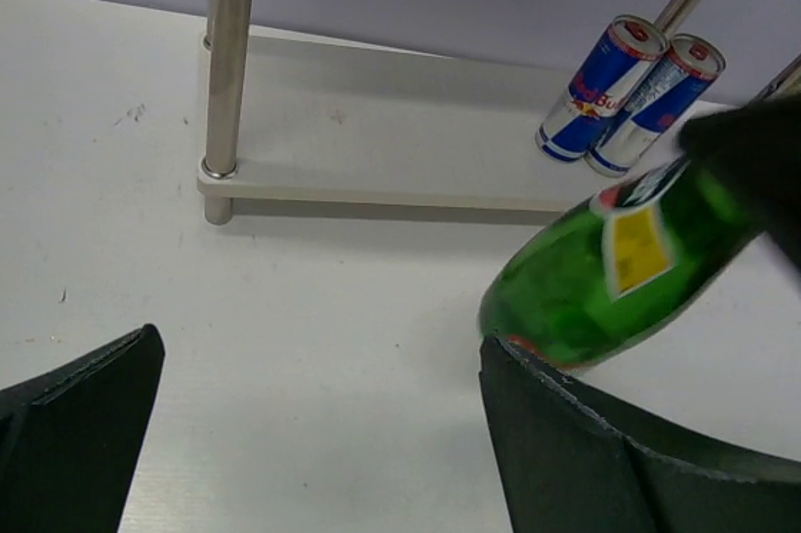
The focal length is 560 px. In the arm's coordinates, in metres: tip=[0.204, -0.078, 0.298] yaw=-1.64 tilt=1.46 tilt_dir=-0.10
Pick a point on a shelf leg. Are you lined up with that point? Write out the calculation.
Shelf leg: at (231, 19)
Going straight down, the gripper lands at: (233, 523)
Offset right in the picture ≈ -0.048 m
Offset up in the picture ≈ 0.254 m
Picture right, in the arm's axes = (cos(yaw), sin(yaw)) = (cos(-1.64), sin(-1.64)) = (-0.069, -0.998)
Picture up, in the arm's axes = (-sin(yaw), cos(yaw)) = (0.998, -0.069)
Move = offset right × picture right + offset up × picture up = -0.048 × (-0.069, -0.998) + 0.254 × (0.998, -0.069) = (0.257, 0.030) m
Goal = tip + move = (0.204, -0.078) + (0.257, 0.030) = (0.461, -0.048) m
Distance to move = √(0.257² + 0.030²) = 0.259 m
Lined up (within 0.02 m)? 0.259 ≥ 0.02, so no
